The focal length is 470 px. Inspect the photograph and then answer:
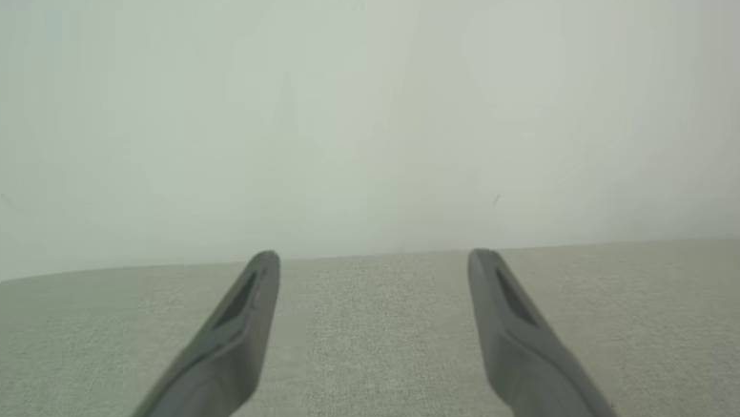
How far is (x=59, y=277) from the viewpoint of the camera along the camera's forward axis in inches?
16.68

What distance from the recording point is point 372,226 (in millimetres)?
597

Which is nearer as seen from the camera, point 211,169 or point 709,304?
point 709,304

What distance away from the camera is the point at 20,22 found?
48.3 cm

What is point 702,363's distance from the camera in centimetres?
28.1

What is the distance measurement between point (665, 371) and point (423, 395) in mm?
153

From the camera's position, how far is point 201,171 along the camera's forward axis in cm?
55.0

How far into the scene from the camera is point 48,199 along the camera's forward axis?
1.771 feet

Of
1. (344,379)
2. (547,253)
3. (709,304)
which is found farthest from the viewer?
(547,253)

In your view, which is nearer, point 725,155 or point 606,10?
point 606,10

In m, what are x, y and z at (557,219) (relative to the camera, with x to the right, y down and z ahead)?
(0.253, 0.016, 0.626)

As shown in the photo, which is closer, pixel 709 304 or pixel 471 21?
pixel 709 304

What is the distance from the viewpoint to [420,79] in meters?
0.546

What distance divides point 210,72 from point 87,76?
132 mm

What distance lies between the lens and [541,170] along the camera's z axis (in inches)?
23.60

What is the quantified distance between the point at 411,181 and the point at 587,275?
0.823ft

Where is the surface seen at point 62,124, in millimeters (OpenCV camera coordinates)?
(-344, -94, 517)

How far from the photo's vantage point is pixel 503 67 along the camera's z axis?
553mm

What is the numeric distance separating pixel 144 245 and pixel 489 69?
0.468 meters

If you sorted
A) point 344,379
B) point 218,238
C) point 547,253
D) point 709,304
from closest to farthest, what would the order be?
point 344,379, point 709,304, point 547,253, point 218,238

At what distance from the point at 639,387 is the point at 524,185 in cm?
37.1

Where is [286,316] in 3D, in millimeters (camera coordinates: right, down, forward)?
(-61, 79, 332)

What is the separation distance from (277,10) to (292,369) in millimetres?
388
